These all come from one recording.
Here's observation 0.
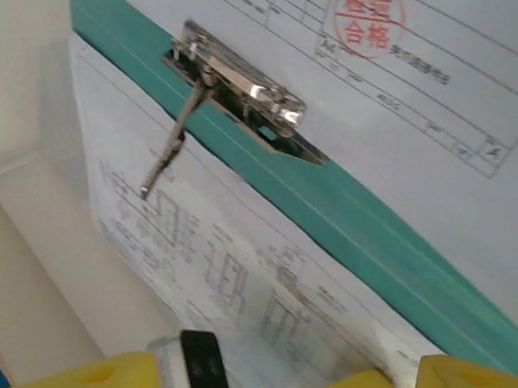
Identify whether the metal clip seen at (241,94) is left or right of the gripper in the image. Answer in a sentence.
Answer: With respect to the fingers, the metal clip seen at (241,94) is located on the left.
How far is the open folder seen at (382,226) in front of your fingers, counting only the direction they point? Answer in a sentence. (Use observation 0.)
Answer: Only counting the approach direction, the open folder seen at (382,226) is forward of the fingertip plane by 9.6 centimeters.
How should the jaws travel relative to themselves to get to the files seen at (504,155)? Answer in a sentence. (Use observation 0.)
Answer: I can touch the files seen at (504,155) with my fingertips by moving 6.2 centimeters right, 2.3 centimeters up and 6.1 centimeters forward.
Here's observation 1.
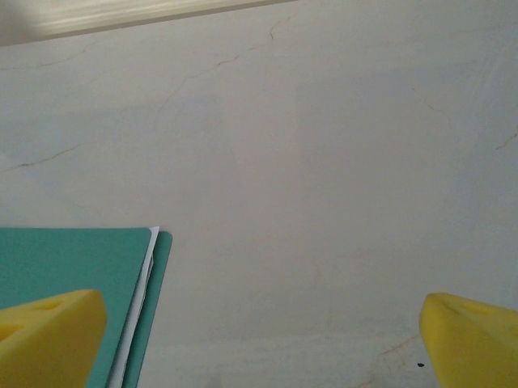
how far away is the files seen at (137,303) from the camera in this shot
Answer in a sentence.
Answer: The picture puts the files seen at (137,303) at a depth of 16.3 centimeters.
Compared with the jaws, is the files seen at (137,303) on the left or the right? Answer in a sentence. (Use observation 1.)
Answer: Relative to my fingers, the files seen at (137,303) are on my left.
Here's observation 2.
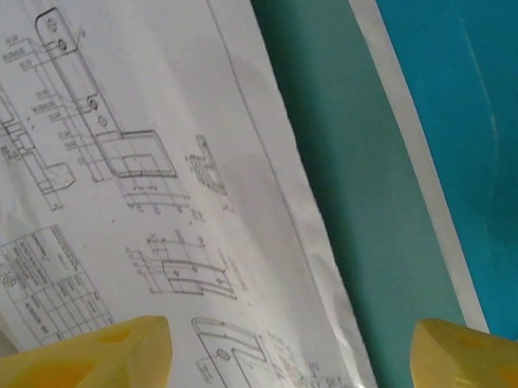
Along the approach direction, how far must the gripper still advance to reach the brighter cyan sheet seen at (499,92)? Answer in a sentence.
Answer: Along where the gripper points, the separation between its tips and the brighter cyan sheet seen at (499,92) is 2.0 centimeters.
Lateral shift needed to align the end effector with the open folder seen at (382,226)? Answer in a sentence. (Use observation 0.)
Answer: Measured sideways from the fingers, the position of the open folder seen at (382,226) is 3.7 centimeters right.
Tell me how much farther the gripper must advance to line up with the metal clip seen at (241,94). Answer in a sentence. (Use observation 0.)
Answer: The forward offset of the metal clip seen at (241,94) from the gripper's fingertips along the tool axis is 14.0 centimeters.
